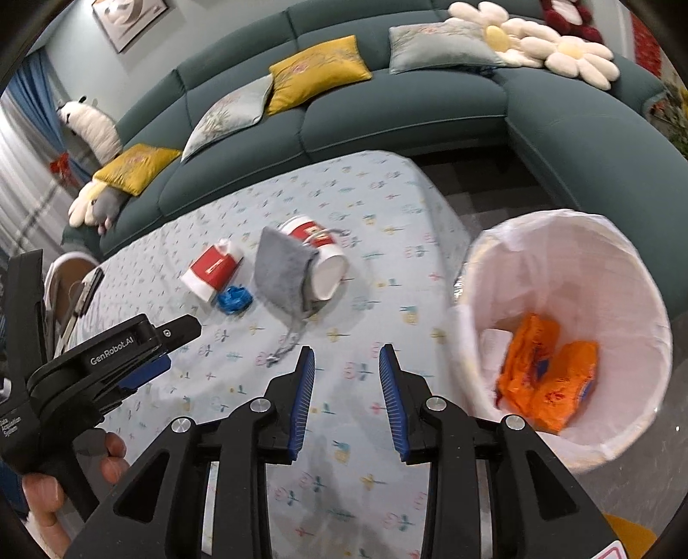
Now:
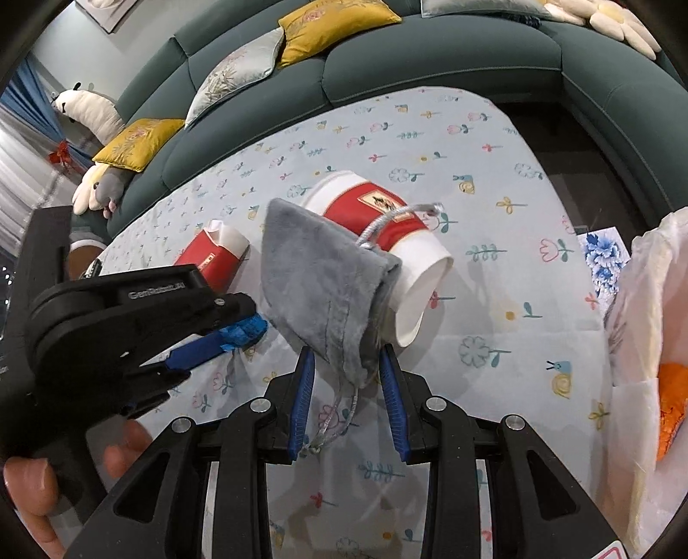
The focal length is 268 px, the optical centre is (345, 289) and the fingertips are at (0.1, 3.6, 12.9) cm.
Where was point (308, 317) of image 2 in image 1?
[279, 283]
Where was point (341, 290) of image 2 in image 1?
[295, 264]
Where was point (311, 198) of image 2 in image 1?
[283, 228]
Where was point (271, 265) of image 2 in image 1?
[261, 261]
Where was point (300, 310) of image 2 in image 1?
[275, 281]
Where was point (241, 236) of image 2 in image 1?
[240, 250]
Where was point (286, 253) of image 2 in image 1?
[270, 253]
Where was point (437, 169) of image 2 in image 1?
[356, 211]
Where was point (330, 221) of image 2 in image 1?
[292, 236]
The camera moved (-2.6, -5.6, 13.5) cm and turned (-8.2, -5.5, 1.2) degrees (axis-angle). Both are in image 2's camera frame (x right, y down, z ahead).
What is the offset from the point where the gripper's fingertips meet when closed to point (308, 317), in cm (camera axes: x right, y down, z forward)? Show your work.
In image 1: (279, 283)
Lens distortion: small
With the camera's turn undone = (279, 283) rotated by (8.2, 5.5, -1.2) degrees = (305, 246)
Disparity in y = 246 − 317 = -71 px
Pixels from centre = 246 − 289 = -43 px
Depth = (focal length × move down − pixels from centre × move ahead) / disparity = (268 × (-5.6) − (-43) × 13.5) / (-71) = (-1500.8 − (-580.5)) / (-71) = -920.3 / (-71) = 13.0 cm
Right of the camera = (x − centre x) × depth / focal length = (308 − 345) × 13.0 / 268 = -1.8 cm
Down from the camera = (y − centre y) × depth / focal length = (317 − 289) × 13.0 / 268 = 1.4 cm
Offset = (right, down, depth) − fingertips = (-1.8, 1.4, 13.0) − (0.1, 3.6, 12.9) = (-1.9, -2.2, 0.1) cm
If I closed now, would that point be between the fingertips? no
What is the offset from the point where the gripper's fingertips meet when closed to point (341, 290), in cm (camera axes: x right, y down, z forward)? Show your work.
In image 1: (295, 264)
Lens distortion: small
With the camera's turn undone = (295, 264) rotated by (8.2, 5.5, -1.2) degrees = (319, 226)
Disparity in y = 226 − 290 = -64 px
Pixels from centre = 226 − 289 = -63 px
Depth = (focal length × move down − pixels from centre × move ahead) / disparity = (268 × (-5.6) − (-63) × 13.5) / (-64) = (-1500.8 − (-850.5)) / (-64) = -650.3 / (-64) = 10.2 cm
Right of the camera = (x − centre x) × depth / focal length = (341 − 345) × 10.2 / 268 = -0.2 cm
Down from the camera = (y − centre y) × depth / focal length = (290 − 289) × 10.2 / 268 = 0.0 cm
Offset = (right, down, depth) − fingertips = (-0.2, 0.0, 10.2) − (0.1, 3.6, 12.9) = (-0.3, -3.6, -2.7) cm
If I closed now, would that point be between the fingertips? no
